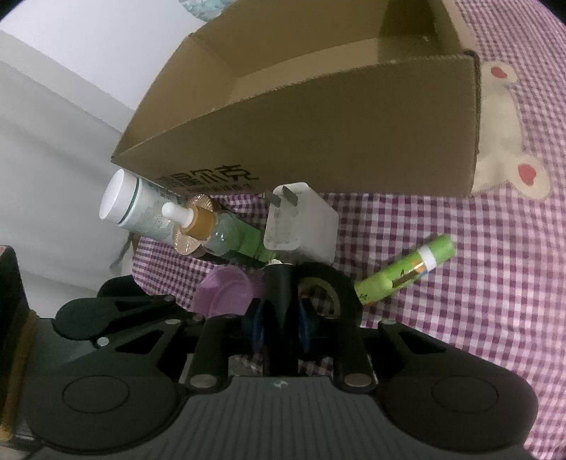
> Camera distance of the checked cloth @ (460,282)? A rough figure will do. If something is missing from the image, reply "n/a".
137 mm
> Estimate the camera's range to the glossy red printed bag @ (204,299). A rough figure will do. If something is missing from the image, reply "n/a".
n/a
